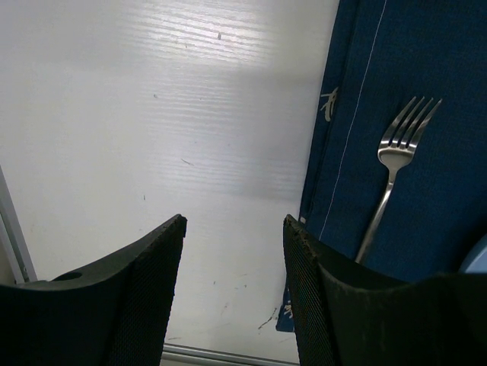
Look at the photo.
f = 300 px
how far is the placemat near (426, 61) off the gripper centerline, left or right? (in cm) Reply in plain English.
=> From here, 12.5cm right.
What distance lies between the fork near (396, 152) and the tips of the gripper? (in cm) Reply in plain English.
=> The fingertips are 14.7cm from the fork near (396, 152).
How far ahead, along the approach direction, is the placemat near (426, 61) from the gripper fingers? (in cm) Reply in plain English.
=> Around 10.6cm forward.
